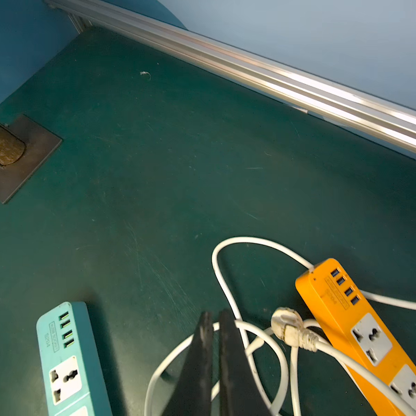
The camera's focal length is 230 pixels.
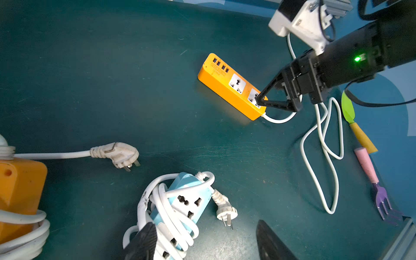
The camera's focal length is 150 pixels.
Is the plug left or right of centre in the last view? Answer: left
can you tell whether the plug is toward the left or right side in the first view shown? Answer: right
